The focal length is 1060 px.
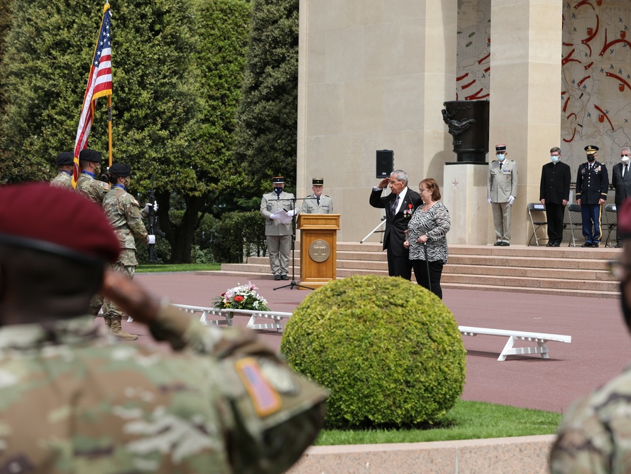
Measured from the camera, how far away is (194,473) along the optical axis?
2.00 m

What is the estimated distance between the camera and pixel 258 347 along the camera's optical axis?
2.24 meters

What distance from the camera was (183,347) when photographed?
2.23 m

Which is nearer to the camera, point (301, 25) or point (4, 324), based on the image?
point (4, 324)

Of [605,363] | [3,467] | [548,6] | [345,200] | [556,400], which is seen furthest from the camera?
[345,200]

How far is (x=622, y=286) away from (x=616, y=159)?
95.6 ft

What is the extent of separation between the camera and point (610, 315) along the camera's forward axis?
1571 cm

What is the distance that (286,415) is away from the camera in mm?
2171

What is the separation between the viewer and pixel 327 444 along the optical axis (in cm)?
617

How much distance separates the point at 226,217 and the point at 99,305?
105 feet

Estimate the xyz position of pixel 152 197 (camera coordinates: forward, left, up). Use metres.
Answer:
(29.04, 4.44, 1.06)

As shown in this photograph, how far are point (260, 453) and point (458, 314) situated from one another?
1367 cm

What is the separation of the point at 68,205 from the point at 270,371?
0.54 m

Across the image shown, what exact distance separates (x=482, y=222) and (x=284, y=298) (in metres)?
9.25

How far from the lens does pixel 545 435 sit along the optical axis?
6.30m

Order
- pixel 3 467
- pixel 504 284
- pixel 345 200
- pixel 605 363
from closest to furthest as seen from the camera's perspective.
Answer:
pixel 3 467, pixel 605 363, pixel 504 284, pixel 345 200

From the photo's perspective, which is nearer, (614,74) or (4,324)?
(4,324)

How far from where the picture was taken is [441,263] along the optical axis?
43.4 feet

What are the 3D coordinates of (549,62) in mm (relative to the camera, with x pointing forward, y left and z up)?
(25059, -5511, 4121)

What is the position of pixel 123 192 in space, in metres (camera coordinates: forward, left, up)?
(11.74, 2.11, 0.48)

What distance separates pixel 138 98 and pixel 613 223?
1564 cm

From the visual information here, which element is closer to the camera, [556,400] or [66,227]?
[66,227]

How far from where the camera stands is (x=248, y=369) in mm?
2137
